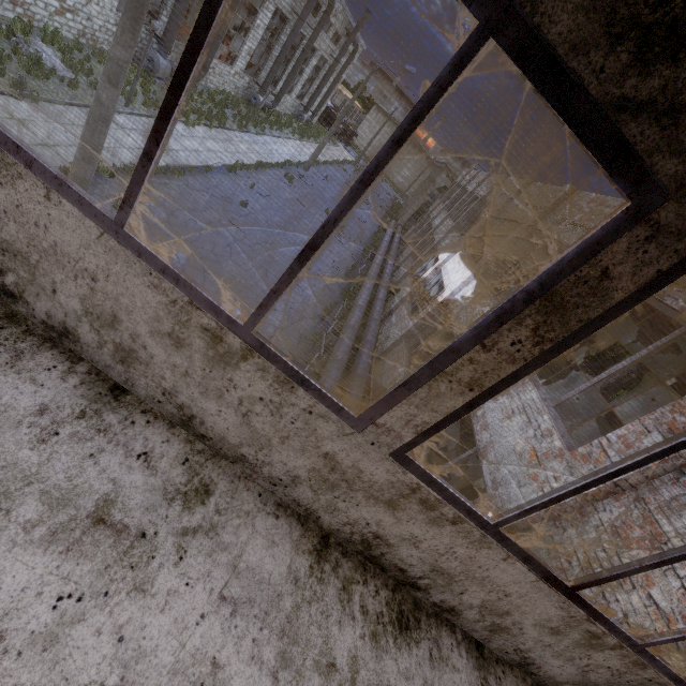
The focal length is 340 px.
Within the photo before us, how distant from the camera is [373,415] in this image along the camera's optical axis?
1.75 m

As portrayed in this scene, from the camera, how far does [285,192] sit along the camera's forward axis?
21.6 meters

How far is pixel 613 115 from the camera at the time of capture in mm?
1030

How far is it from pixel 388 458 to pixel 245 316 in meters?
9.80

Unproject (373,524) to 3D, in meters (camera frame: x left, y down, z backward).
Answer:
(-0.19, 1.13, -2.14)

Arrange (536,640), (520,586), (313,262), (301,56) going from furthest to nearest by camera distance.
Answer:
(301,56)
(313,262)
(536,640)
(520,586)

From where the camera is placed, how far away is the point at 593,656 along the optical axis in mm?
2344

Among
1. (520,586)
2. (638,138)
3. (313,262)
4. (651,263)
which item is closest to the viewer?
(638,138)

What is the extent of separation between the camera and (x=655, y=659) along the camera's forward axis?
2.26m

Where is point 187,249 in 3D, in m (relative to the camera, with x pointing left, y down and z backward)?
(5.08, -3.05, -11.17)

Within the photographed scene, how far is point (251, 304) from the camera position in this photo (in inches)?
455

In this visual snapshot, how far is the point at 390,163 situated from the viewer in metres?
67.4

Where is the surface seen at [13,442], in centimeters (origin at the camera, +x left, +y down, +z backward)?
(145, 44, -151)

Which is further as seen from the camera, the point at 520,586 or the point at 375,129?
the point at 375,129

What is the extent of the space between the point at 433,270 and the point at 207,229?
1010 cm

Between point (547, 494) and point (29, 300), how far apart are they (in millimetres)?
2937

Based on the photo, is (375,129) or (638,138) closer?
(638,138)

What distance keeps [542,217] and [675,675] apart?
434 inches

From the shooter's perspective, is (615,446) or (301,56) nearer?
(615,446)

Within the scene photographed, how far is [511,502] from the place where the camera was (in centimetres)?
462

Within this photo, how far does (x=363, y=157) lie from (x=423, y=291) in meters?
59.4

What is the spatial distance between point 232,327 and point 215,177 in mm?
17304

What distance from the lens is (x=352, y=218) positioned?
28.8 metres
